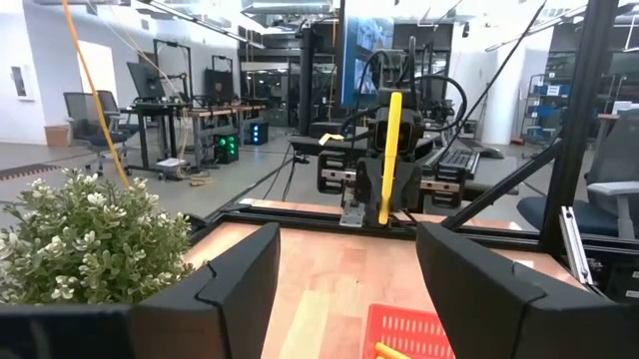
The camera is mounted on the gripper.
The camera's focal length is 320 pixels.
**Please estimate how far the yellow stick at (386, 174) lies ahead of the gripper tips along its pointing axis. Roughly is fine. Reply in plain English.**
Along the gripper's pointing direction, the yellow stick at (386, 174) lies ahead of the fingertips by 23 centimetres.

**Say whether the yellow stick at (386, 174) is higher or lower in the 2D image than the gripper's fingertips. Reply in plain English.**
In the 2D image, the yellow stick at (386, 174) appears higher than the gripper's fingertips.

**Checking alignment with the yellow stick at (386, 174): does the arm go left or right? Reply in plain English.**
To bring the tool in line with the yellow stick at (386, 174), nudge it right.

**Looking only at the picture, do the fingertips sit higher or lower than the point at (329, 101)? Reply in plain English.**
In the picture, the fingertips appear lower than the point at (329, 101).

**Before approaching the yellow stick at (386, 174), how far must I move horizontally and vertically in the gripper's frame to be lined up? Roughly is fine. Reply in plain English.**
In the gripper's own frame, pointing the fingers straight at the yellow stick at (386, 174) calls for a shift of 6 centimetres to the right and 5 centimetres down.

